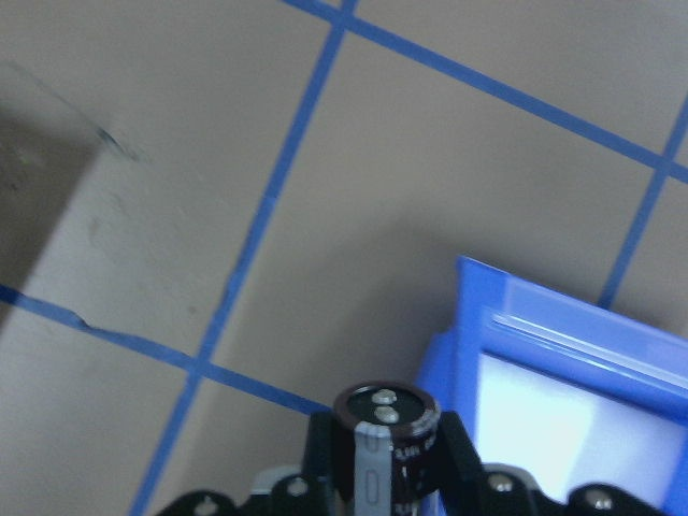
From this vantage point, how far off is the surface at [226, 113] in meters? Digits only.
0.315
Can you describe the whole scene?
A black gripper at the bottom of the view is around a dark, round-topped object with two silvery spots on its top. Beside it is a blue container with a white inside. They are seen above a greyish-beige surface crossed by blue lines that form a grid.
what is the distance from camera to the surface at [473, 139] minus the distance to the surface at [385, 431]
Use meters. Digits only.
0.205
Say the depth of the surface at [521, 115]. Use meters. Digits only.
0.332
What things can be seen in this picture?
A gripper, a dark round object, a blue-rimmed container, and a surface with blue lines
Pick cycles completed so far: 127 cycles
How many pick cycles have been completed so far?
127 cycles
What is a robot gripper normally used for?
It is used to grasp, hold and move objects.
The point at [385, 416] further away than the surface at [268, 315]?
Nope.
